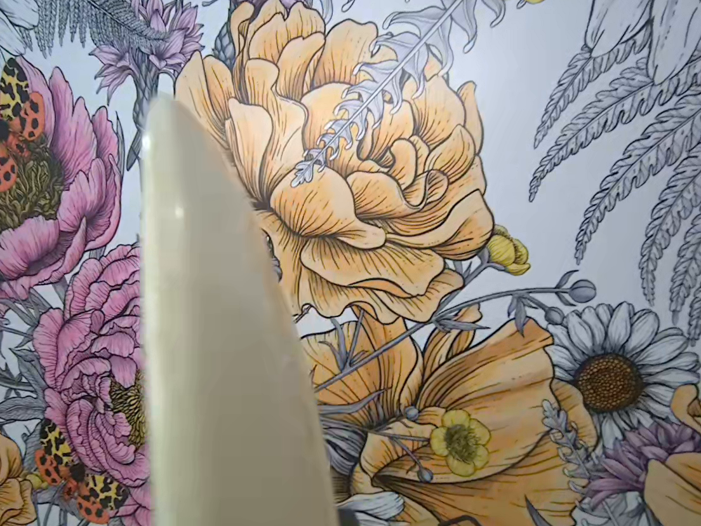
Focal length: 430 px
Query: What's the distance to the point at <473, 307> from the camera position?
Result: 43 cm
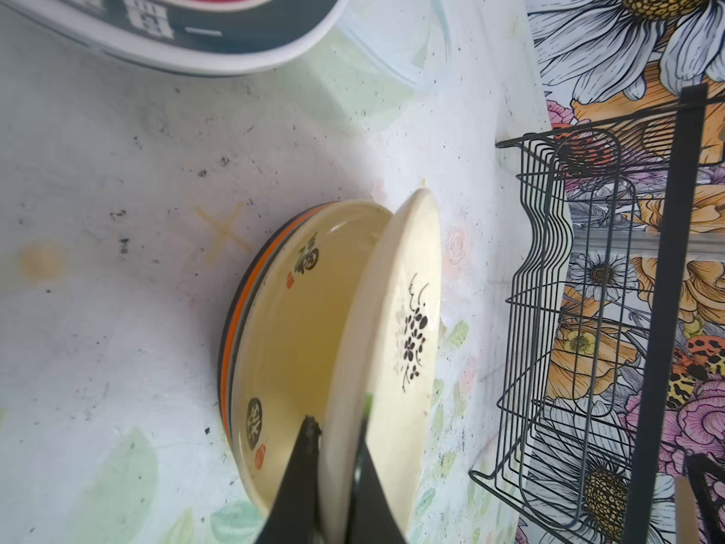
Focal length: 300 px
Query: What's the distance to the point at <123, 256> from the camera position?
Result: 11 cm
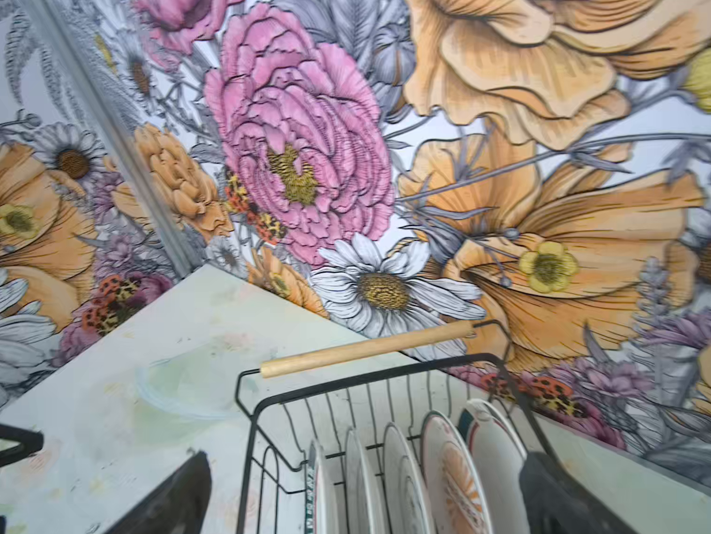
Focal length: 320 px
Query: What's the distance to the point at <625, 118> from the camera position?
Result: 25 cm
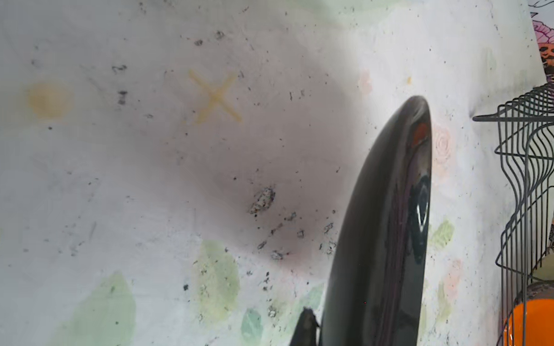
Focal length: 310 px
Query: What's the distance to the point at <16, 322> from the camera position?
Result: 13 cm
